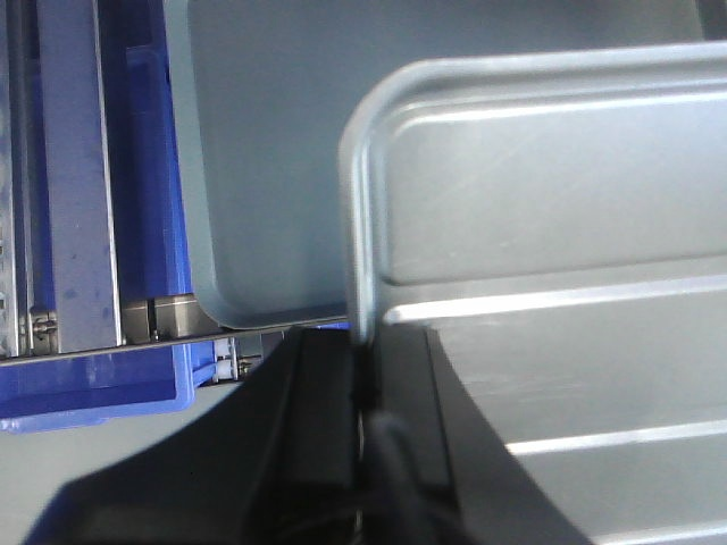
pixel (487, 319) depth (from camera) ... 0.13 meters
farthest of pixel (471, 409) and pixel (511, 384) ... pixel (511, 384)
pixel (351, 450) distance from lens ... 0.08 meters
